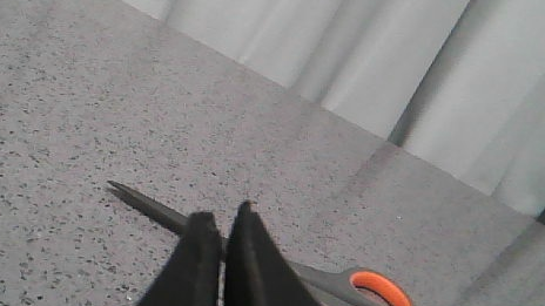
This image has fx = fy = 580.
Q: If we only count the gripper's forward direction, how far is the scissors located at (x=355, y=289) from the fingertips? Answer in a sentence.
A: Along the gripper's pointing direction, the scissors located at (x=355, y=289) lies ahead of the fingertips by 0.164 m.
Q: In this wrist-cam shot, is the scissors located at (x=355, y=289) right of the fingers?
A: Yes.
